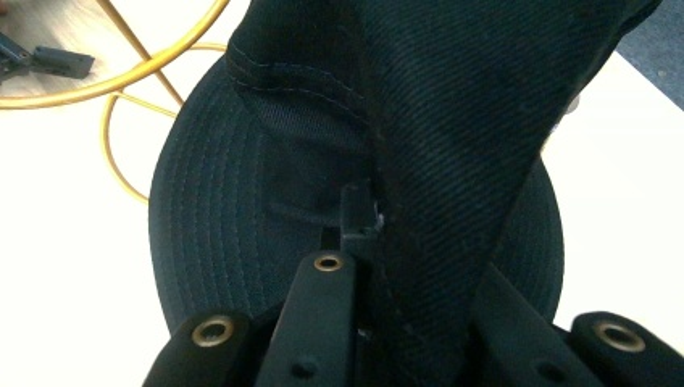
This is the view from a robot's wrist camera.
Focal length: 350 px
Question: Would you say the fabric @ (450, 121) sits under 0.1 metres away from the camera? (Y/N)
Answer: Y

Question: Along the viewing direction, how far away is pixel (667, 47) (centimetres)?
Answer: 115.1 centimetres

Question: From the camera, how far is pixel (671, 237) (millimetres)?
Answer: 318 millimetres

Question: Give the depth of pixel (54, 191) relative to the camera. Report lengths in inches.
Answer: 11.6 inches

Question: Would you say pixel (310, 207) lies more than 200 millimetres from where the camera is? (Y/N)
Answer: N

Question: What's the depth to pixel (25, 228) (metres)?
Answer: 0.286 metres

